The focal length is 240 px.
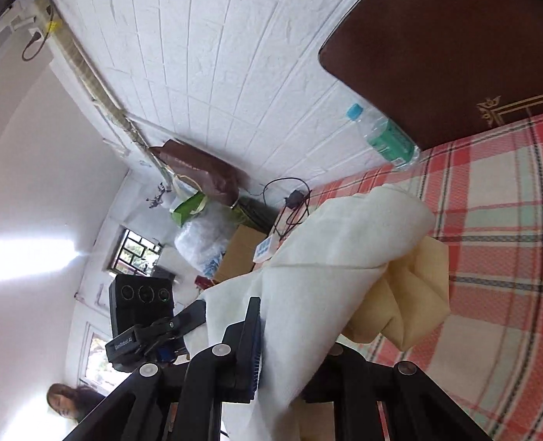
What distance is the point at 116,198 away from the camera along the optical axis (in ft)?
6.95

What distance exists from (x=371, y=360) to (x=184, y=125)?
88.4cm

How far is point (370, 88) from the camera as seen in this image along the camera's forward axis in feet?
1.05

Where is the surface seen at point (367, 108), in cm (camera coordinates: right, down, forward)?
(16.6, -20.1, 36.6)

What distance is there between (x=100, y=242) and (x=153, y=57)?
2.26 metres

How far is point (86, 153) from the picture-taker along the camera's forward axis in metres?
1.34

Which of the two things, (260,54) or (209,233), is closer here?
(260,54)

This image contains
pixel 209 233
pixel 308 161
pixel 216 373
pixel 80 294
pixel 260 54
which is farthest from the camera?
pixel 80 294

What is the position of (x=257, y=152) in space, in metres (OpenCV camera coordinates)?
(-0.045, -0.226, 0.775)

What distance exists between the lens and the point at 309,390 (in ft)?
0.20

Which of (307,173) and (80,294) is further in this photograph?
(80,294)

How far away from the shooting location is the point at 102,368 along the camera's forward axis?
1.93m

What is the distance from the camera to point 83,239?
1.78m

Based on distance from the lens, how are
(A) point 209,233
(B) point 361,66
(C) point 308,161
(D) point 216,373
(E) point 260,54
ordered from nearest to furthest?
(D) point 216,373, (B) point 361,66, (E) point 260,54, (C) point 308,161, (A) point 209,233

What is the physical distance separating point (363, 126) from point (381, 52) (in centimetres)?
15.3

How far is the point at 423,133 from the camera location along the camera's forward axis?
33.5 centimetres

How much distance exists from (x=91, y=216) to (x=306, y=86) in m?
2.24

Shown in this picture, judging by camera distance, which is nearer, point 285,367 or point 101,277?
point 285,367

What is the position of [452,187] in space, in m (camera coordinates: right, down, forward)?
(0.256, -0.053, 0.267)

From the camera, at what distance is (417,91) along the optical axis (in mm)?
269

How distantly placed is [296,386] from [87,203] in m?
2.28

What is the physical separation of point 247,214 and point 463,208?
114.1cm

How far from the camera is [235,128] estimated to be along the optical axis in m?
0.69
